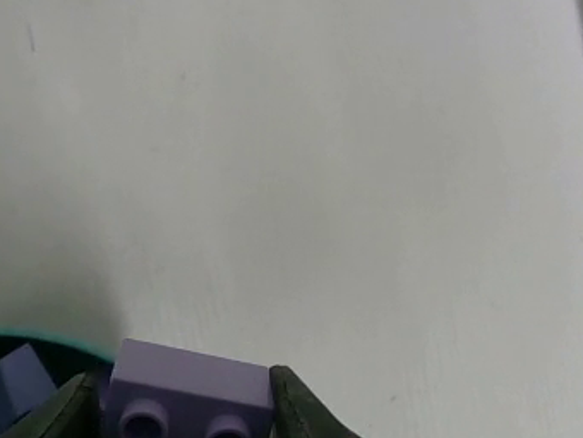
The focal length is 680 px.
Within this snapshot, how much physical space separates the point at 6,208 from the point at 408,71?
197 millimetres

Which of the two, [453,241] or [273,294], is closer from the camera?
[273,294]

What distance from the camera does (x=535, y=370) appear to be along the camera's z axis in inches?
13.55

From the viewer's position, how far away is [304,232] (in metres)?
0.311

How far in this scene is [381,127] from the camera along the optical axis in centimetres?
33.1

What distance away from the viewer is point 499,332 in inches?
13.37

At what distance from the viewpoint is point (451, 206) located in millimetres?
339

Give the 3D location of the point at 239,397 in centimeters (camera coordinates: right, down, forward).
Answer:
(-1.0, 3.3, 12.5)

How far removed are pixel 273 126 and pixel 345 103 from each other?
3.7 cm

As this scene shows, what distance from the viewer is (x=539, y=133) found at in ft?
1.187

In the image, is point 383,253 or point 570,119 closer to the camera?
point 383,253

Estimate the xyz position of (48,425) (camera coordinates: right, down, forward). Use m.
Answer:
(-0.039, 0.033, 0.102)

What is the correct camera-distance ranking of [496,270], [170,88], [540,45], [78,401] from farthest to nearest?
[540,45] → [496,270] → [170,88] → [78,401]

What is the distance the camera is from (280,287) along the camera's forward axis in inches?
11.95

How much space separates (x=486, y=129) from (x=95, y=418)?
0.936ft

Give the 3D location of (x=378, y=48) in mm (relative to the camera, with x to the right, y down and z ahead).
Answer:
(39, -79, 336)

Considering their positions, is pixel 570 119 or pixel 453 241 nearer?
pixel 453 241

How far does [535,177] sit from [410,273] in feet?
0.280

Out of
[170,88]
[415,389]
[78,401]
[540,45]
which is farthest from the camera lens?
[540,45]

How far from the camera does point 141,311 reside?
0.921 ft

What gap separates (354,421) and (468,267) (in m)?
0.094

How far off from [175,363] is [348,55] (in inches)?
9.03

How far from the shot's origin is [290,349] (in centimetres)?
30.1
